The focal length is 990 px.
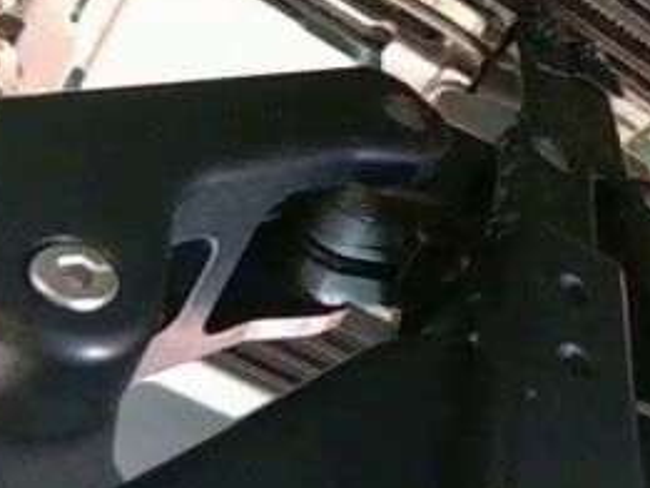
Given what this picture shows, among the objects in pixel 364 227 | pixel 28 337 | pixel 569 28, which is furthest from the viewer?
pixel 569 28

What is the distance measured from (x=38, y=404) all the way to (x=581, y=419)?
0.127 feet

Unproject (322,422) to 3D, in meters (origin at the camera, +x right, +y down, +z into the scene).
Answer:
(0.000, 0.013, 0.076)

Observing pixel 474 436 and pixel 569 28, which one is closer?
pixel 474 436

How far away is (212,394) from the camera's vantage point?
10.01 inches

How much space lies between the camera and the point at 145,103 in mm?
93

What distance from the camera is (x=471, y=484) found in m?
0.07

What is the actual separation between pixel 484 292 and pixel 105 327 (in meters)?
0.04

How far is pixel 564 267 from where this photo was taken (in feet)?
0.30

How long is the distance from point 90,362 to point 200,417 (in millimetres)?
184

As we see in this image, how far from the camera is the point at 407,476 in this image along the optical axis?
0.243 ft

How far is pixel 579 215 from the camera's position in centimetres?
10.7

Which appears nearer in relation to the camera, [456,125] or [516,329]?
[516,329]

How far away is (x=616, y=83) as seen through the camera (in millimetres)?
148

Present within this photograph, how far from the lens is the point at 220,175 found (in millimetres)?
91

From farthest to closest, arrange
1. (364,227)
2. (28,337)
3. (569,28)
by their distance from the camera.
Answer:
(569,28), (364,227), (28,337)

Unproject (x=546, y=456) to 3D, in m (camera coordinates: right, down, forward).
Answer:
(0.016, 0.015, 0.070)

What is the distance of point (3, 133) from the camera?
8.3 centimetres

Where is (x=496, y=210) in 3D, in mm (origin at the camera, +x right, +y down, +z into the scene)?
(18, -4, 103)

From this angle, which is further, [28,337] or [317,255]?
[317,255]

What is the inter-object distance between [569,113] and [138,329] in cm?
7.4

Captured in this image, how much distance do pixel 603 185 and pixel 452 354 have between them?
0.142 feet
